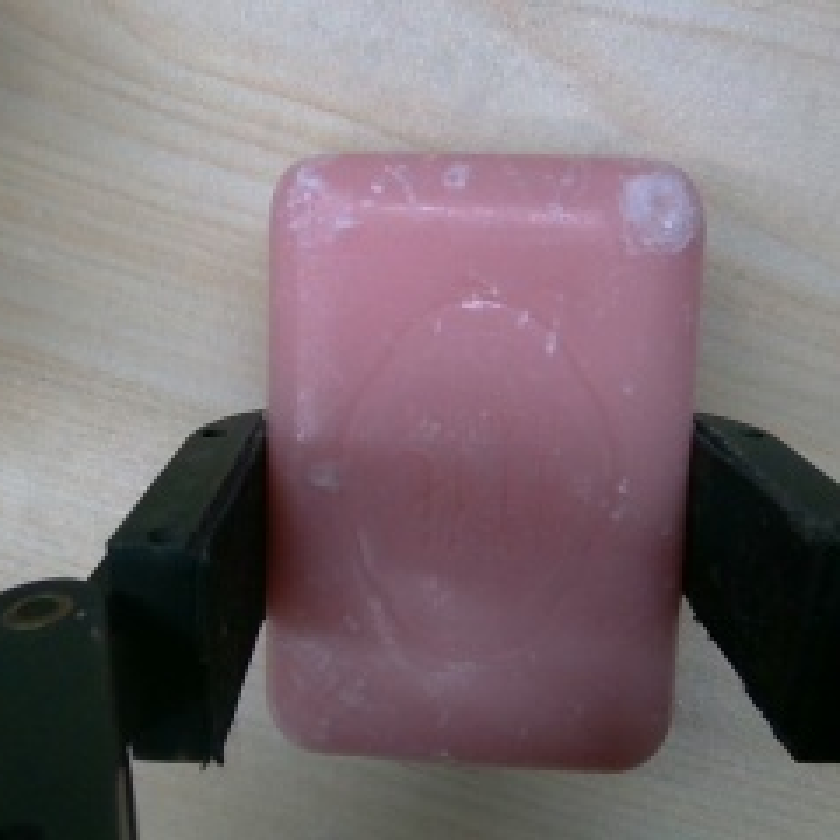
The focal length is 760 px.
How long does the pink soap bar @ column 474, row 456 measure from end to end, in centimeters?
~6.5 cm.
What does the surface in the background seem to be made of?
Light wood or wood-look laminate
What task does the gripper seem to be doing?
Grasping a bar of soap
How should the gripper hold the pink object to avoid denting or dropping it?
Gently but firmly, by its sides
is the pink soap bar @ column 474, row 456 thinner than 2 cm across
No.
